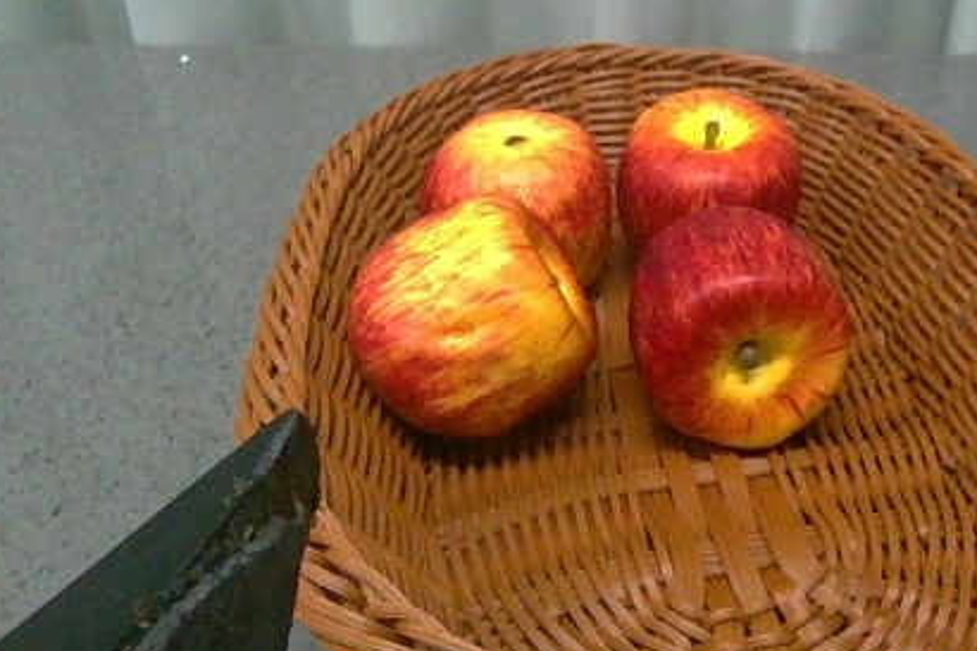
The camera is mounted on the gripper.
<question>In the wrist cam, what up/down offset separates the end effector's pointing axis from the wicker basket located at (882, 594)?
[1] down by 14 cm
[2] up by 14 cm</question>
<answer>[1]</answer>
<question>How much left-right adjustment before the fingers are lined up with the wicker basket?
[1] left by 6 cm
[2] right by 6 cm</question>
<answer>[2]</answer>
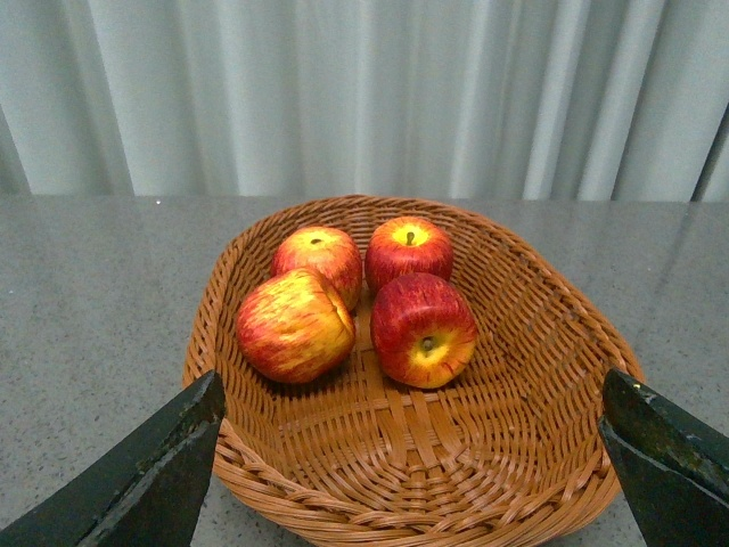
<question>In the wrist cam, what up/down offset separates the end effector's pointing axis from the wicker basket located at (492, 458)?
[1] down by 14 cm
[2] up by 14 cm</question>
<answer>[1]</answer>
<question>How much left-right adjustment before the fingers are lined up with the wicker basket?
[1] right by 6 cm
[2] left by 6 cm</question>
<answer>[1]</answer>
